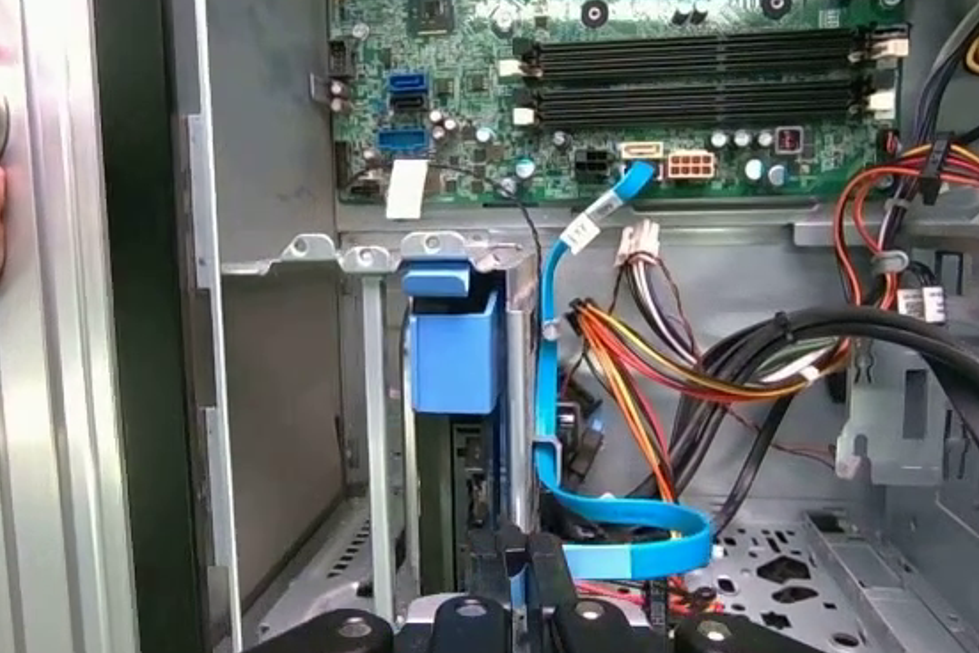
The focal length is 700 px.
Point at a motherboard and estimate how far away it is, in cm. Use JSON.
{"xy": [552, 20], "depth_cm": 30.5}
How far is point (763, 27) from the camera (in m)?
0.292
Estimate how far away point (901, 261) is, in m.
0.261
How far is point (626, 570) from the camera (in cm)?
15.4
